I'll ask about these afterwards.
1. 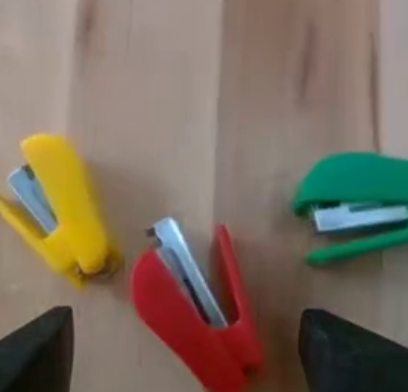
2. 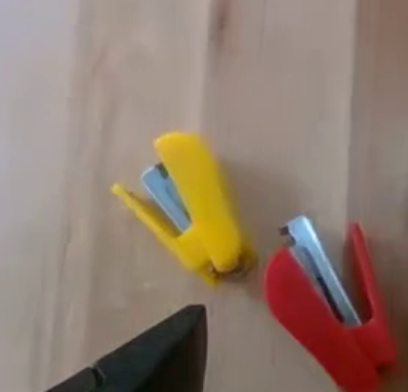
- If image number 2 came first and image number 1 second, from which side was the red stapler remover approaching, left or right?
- Right
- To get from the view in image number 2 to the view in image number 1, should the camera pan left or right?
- Right
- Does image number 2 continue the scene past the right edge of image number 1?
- No
